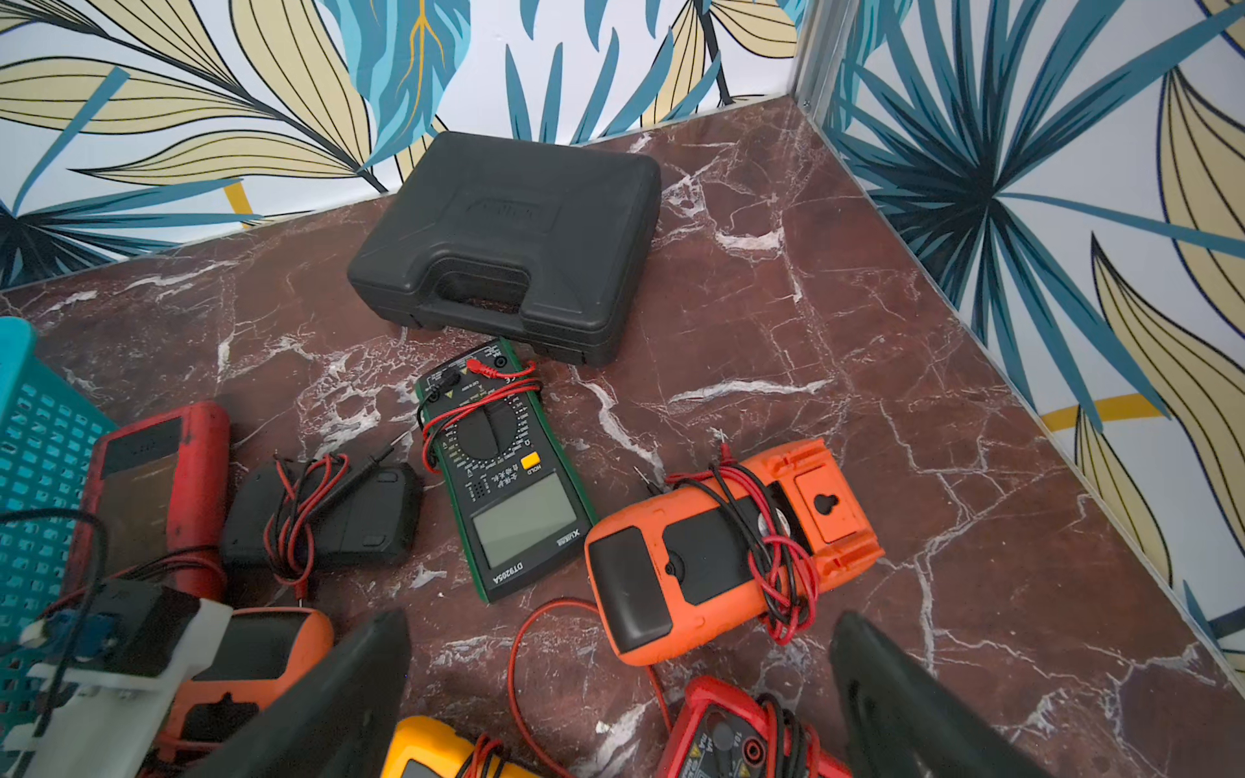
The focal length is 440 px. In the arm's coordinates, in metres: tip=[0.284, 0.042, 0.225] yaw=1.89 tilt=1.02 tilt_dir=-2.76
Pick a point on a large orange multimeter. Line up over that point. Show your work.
Large orange multimeter: pixel (727, 560)
Spot straight below the gripper: (641, 656)
Error right in the image ~ 0.050 m
Error up in the image ~ 0.044 m
Image right, in the arm's axes = (cos(yaw), sin(yaw)) = (cos(1.89), sin(1.89)) = (-0.314, 0.949)
Image up, in the arm's axes = (-sin(yaw), cos(yaw)) = (-0.949, -0.314)
Move = error right * image right + error up * image up = 0.050 * (-0.314, 0.949) + 0.044 * (-0.949, -0.314) = (-0.057, 0.034) m
New position = tip + move = (0.284, 0.042) + (-0.057, 0.034) = (0.227, 0.076) m
Length of the move = sqrt((-0.057)**2 + 0.034**2) = 0.066 m
Already lined up (within 0.02 m)? 0.066 >= 0.02, so no
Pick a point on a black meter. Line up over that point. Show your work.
Black meter: pixel (323, 512)
Spot straight below the gripper: (641, 656)
Error right in the image ~ -0.218 m
Error up in the image ~ 0.077 m
Image right, in the arm's axes = (cos(yaw), sin(yaw)) = (cos(1.89), sin(1.89)) = (-0.314, 0.949)
Image up, in the arm's axes = (-sin(yaw), cos(yaw)) = (-0.949, -0.314)
Move = error right * image right + error up * image up = -0.218 * (-0.314, 0.949) + 0.077 * (-0.949, -0.314) = (-0.005, -0.231) m
New position = tip + move = (0.284, 0.042) + (-0.005, -0.231) = (0.279, -0.189) m
Length of the move = sqrt((-0.005)**2 + (-0.231)**2) = 0.231 m
Already lined up (within 0.02 m)? 0.231 >= 0.02, so no
